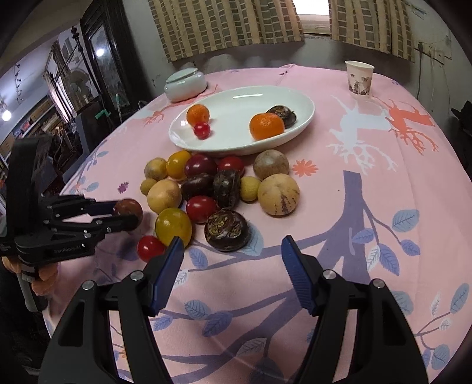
Input: Which side of the dark wrinkled fruit near (227, 229), left or right in the image, would need padding to protect it from a sideways knock against the paper cup?
Output: right
Input: With x increasing toward the image's left edge, which of the paper cup or the dark wrinkled fruit near (227, 229) has the larger x?
Output: the dark wrinkled fruit
Input: Advising a photographer using on-camera flash on two matching objects: which risks being underexposed, the dark wrinkled fruit near (227, 229) or the paper cup?
Output: the paper cup
Input: If the image were mistakenly rotated a full 360 degrees, which side of centre would the red cherry tomato near (150, 247) land on, left or right?
Output: left
